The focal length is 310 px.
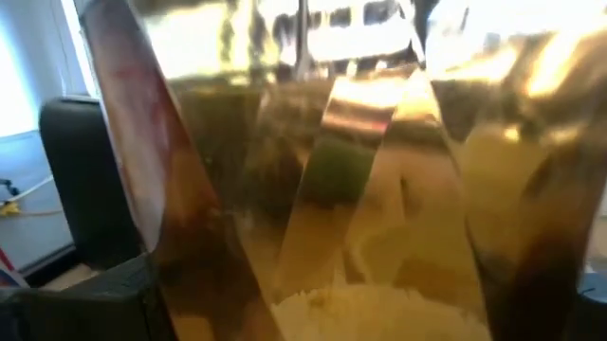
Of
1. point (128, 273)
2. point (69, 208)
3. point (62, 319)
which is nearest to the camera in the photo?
point (62, 319)

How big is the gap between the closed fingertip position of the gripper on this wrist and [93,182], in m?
0.229

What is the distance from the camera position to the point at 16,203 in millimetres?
2287

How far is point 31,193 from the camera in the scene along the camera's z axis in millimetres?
2453

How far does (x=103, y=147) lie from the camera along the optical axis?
22.8 cm

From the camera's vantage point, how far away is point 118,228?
10.17 inches

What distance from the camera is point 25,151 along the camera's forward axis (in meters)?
3.359

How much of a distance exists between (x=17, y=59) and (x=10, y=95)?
1.386 feet

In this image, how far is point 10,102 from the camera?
3.370 metres

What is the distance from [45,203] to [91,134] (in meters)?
2.780

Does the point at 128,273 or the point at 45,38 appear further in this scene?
the point at 45,38

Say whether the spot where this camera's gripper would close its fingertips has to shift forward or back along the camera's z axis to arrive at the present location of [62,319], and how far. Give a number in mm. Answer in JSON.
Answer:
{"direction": "back", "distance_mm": 68}

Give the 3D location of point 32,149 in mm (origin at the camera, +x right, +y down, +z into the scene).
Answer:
(-3091, -277, 3431)

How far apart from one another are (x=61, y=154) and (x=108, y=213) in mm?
62

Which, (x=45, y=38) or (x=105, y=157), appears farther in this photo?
(x=45, y=38)

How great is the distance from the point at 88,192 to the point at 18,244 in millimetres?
2269

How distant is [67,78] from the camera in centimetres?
386.0

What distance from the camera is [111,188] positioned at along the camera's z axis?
9.50 inches

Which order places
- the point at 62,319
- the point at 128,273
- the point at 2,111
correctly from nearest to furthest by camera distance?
the point at 62,319 → the point at 128,273 → the point at 2,111

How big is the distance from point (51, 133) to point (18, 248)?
87.74 inches

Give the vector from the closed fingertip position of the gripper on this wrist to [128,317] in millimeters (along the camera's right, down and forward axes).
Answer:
(-42, 7, -56)

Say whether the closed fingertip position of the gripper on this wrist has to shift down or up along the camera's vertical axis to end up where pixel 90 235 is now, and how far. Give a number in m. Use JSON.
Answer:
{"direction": "down", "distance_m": 0.037}

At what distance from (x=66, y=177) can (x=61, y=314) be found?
10.94 inches

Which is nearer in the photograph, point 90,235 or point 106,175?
point 106,175

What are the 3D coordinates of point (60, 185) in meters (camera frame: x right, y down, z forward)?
(-0.217, 0.010, 0.268)

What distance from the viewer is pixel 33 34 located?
347.6 cm

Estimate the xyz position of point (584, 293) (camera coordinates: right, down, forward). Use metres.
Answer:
(0.052, 0.023, 0.057)
